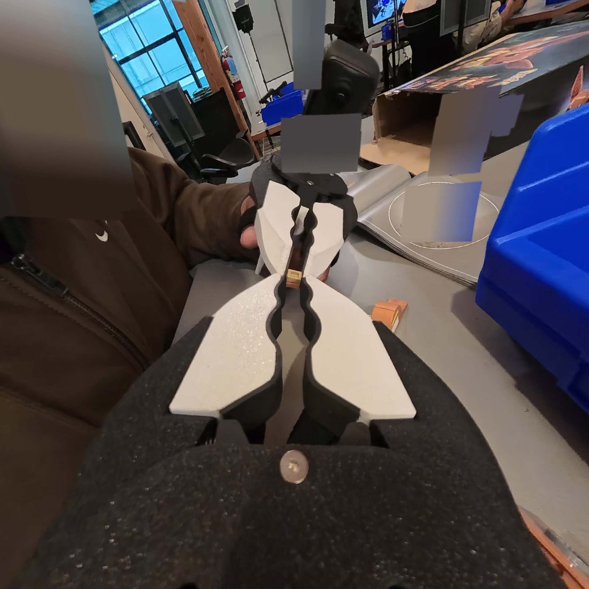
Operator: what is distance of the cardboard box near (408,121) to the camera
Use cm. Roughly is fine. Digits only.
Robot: 52
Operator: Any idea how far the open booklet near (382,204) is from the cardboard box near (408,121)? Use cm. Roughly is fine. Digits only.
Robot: 36
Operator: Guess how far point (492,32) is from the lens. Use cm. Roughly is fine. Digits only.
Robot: 154
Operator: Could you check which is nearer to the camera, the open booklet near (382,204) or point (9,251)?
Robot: point (9,251)
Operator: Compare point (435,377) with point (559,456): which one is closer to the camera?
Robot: point (435,377)
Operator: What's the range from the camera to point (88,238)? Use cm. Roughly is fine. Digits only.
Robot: 22
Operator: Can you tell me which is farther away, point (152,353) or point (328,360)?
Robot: point (152,353)
